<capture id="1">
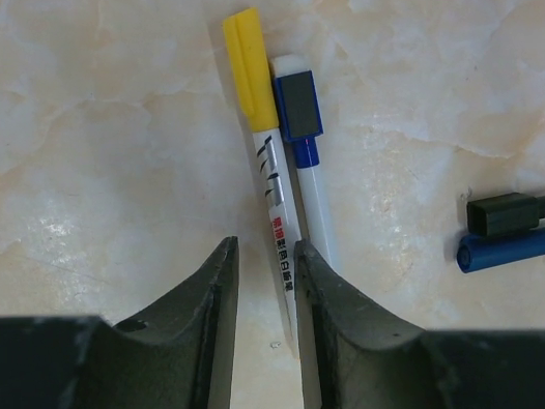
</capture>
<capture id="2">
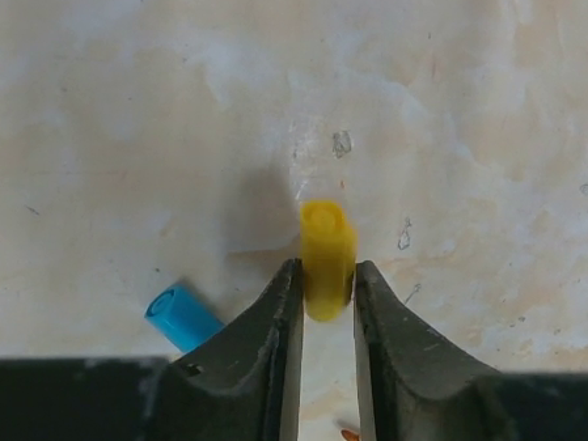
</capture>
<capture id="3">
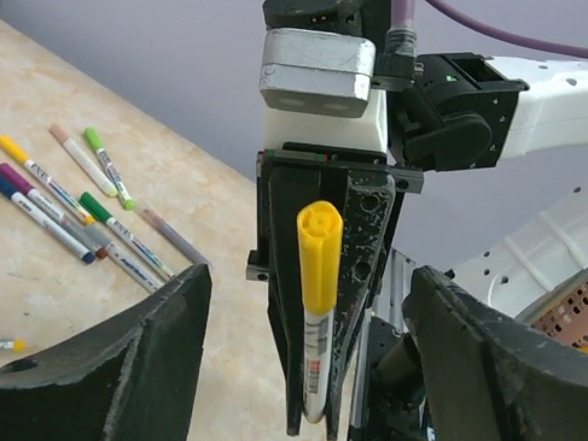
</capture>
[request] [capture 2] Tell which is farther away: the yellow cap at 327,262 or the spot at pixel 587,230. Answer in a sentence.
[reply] That would be the spot at pixel 587,230.
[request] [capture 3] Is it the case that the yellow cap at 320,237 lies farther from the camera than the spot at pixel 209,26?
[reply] no
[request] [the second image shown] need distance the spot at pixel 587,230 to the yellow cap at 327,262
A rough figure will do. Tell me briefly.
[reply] Straight line: 5 inches.
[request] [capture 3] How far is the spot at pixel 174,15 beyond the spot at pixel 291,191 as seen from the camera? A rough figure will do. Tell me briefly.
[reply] 19 inches.
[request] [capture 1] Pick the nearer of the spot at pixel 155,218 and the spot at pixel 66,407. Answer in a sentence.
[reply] The spot at pixel 66,407 is closer.
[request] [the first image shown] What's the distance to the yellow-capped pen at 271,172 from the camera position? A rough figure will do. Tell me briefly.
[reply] Approximately 6 inches.
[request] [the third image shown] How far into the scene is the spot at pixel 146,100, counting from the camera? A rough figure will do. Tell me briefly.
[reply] Estimated at 30 inches.
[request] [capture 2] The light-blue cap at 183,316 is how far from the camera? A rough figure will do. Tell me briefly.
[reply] About 5 inches from the camera.
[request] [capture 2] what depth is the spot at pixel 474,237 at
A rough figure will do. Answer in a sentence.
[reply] The depth is 7 inches.
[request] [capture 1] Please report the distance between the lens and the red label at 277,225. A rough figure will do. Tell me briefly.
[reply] About 6 inches from the camera.
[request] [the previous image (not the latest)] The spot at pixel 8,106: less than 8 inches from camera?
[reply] yes
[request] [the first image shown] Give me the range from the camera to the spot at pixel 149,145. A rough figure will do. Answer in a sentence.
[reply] The spot at pixel 149,145 sits about 6 inches away.
